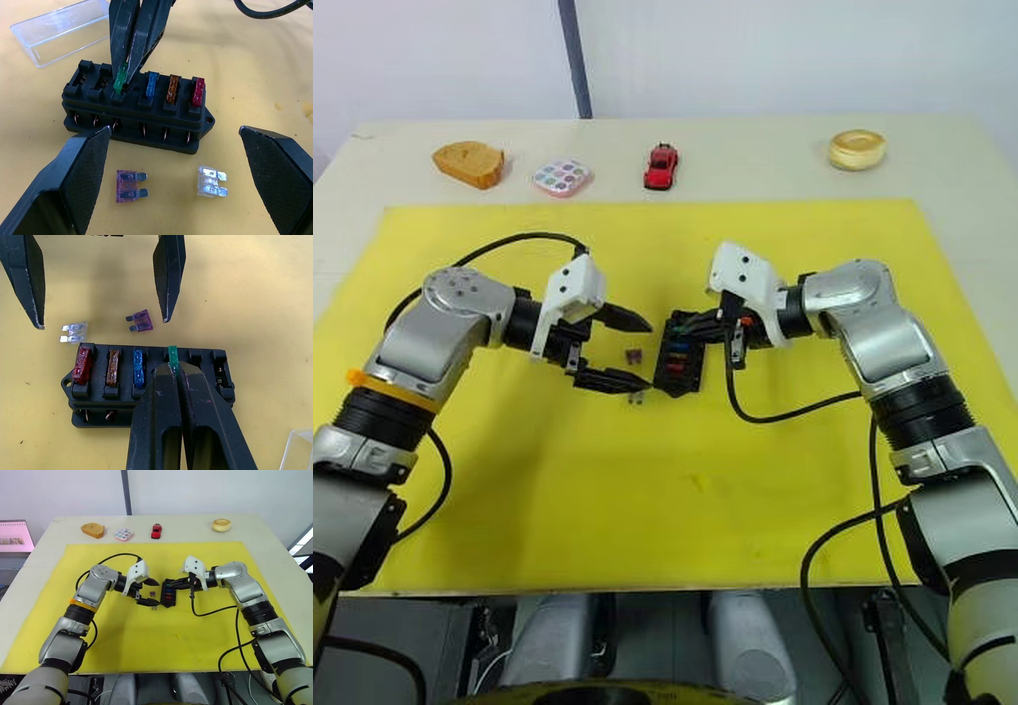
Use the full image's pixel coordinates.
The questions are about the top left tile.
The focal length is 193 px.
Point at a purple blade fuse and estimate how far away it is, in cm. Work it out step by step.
Location: (129, 185)
Opposite edges: (132, 171), (132, 201)
Size in the image = 201 − 171 = 30 px
Physical size ≈ 1.9 cm
Distance = focal length × physical size / size in the image = 193 × 1.9 / 30 = 12.2 cm
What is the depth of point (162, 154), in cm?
14.2
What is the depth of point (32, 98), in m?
0.160
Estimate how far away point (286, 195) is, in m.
0.066
